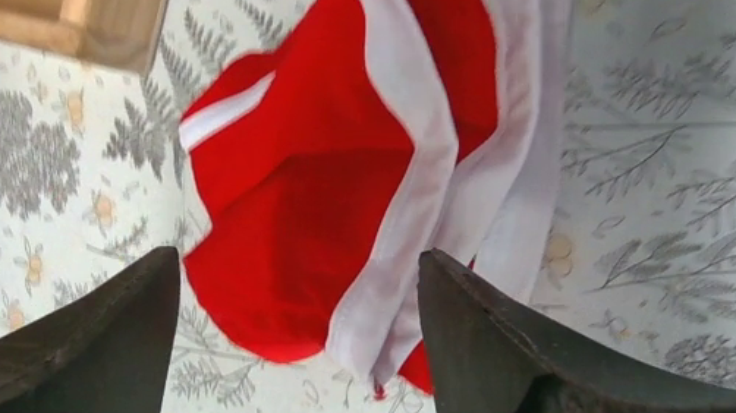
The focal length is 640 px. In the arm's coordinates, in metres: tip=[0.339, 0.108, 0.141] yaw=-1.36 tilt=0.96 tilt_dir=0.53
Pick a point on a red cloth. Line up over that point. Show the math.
Red cloth: pixel (348, 132)
Going straight down, the gripper lands at: (371, 240)
Offset right in the image: about -0.007 m
Offset up in the image: about 0.033 m
Image right, in the arm's axes = (cos(yaw), sin(yaw)) = (cos(-1.36), sin(-1.36)) = (0.209, -0.978)
Image up, in the arm's axes = (-sin(yaw), cos(yaw)) = (0.978, 0.209)
Move = offset right * image right + offset up * image up = -0.007 * (0.209, -0.978) + 0.033 * (0.978, 0.209) = (0.031, 0.014) m
New position = tip + move = (0.339, 0.108) + (0.031, 0.014) = (0.370, 0.122) m
Distance to move = sqrt(0.031^2 + 0.014^2) = 0.034 m
Lined up already (within 0.02 m)? 0.034 >= 0.02, so no
